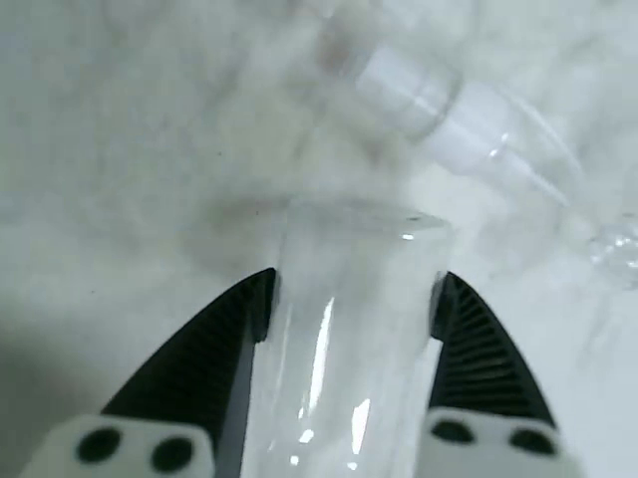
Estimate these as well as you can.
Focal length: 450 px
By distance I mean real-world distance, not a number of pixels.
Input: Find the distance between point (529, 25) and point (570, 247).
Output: Roughly 75 millimetres.
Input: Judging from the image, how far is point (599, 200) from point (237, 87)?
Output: Around 127 millimetres, point to point.
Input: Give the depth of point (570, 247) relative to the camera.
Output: The camera is 158 millimetres from point (570, 247).
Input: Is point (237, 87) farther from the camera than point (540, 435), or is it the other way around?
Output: Point (237, 87) lies farther out.
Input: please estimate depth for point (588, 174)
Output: 154 millimetres from the camera.
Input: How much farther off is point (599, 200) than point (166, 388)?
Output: Approximately 67 millimetres.
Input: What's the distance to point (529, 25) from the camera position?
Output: I'd estimate 140 millimetres.
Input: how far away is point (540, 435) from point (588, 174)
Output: Looks like 109 millimetres.
